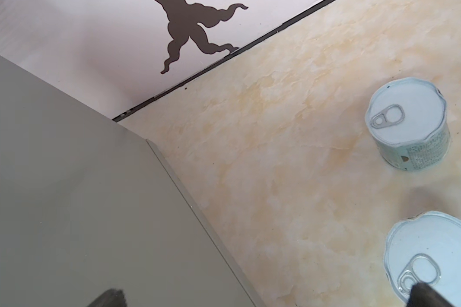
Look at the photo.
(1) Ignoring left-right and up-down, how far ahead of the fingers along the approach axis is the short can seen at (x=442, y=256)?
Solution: That'd be 3.8 inches.
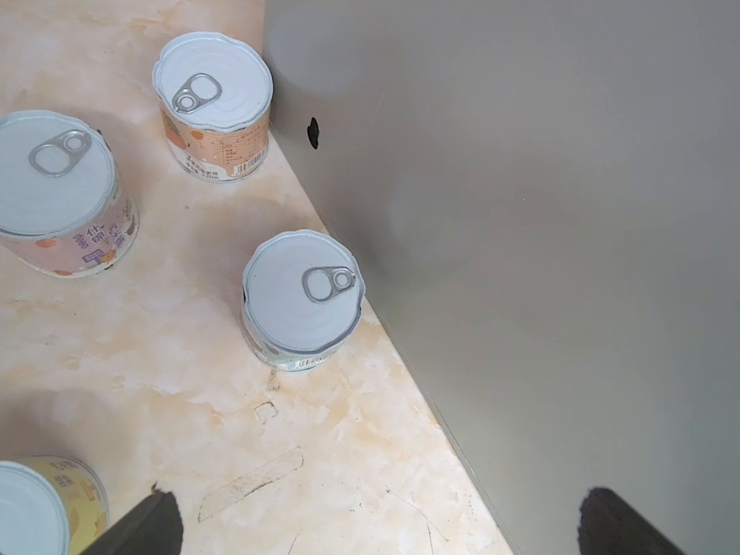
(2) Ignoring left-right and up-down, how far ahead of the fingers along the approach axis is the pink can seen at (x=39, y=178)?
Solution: That'd be 6.7 inches.
